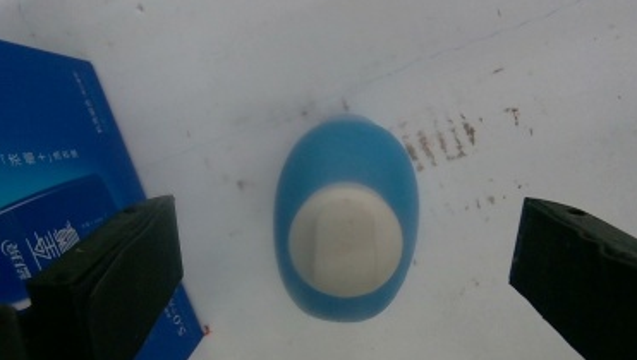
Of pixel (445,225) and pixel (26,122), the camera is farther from pixel (445,225).
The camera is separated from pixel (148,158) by 0.300 m.
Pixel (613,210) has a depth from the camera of 0.286 m.
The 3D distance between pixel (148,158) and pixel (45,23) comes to 0.133 m.
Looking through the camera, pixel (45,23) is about 0.289 m away.
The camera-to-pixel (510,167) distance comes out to 0.285 m.
